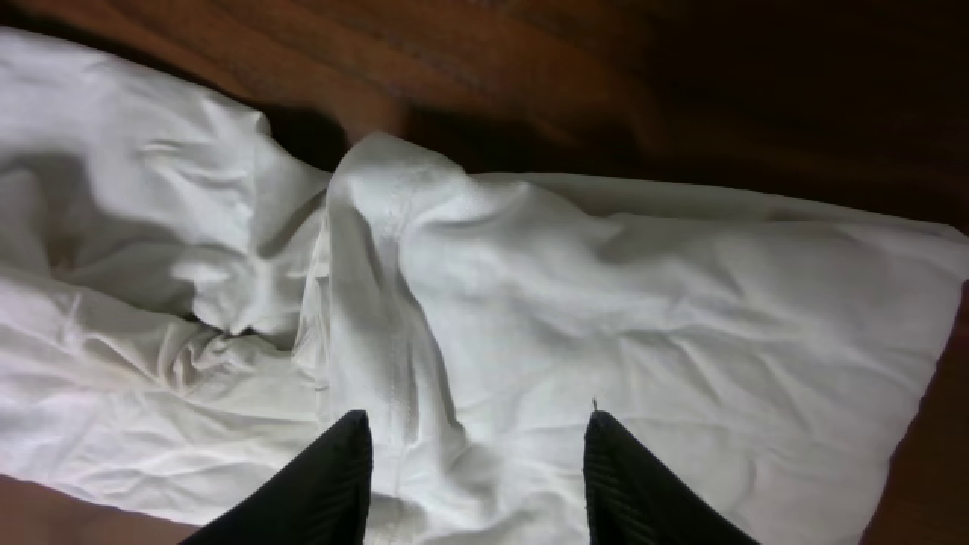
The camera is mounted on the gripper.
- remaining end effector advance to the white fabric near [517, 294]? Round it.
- Approximately 7 centimeters.
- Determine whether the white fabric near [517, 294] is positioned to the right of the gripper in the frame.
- Yes
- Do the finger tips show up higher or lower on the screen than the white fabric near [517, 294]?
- Lower.
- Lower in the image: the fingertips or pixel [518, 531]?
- Pixel [518, 531].
